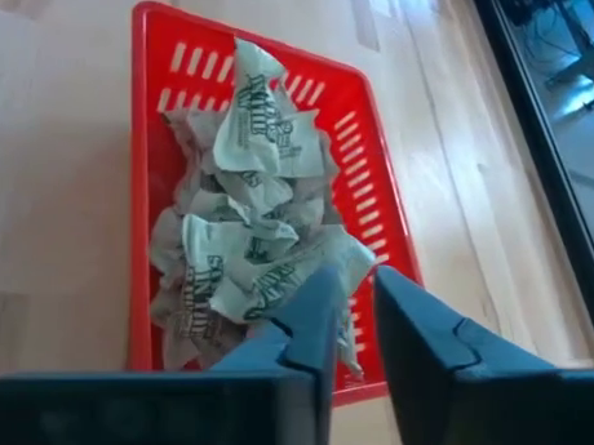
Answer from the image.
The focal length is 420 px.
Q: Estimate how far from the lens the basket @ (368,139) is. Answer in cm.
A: 20.3
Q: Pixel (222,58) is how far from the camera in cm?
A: 18.5
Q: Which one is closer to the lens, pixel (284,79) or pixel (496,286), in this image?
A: pixel (284,79)
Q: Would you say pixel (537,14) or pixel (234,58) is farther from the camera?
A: pixel (537,14)
